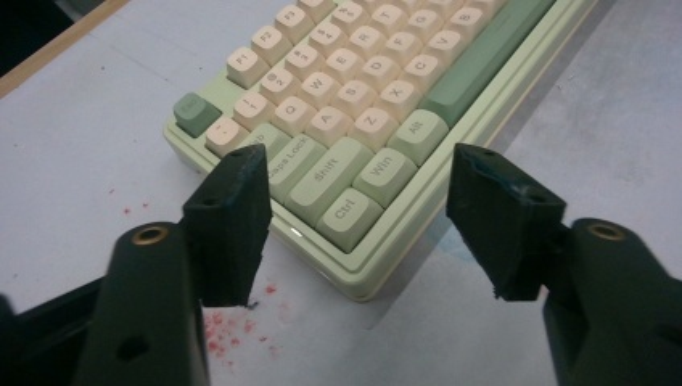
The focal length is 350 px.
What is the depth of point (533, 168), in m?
0.155
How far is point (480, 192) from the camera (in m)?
0.092
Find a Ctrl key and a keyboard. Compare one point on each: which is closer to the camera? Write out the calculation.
Ctrl key: pixel (354, 213), depth: about 13.4 cm
Keyboard: pixel (367, 82), depth: about 16.8 cm
Depths: 13.4 < 16.8
Answer: Ctrl key
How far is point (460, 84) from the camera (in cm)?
15.4
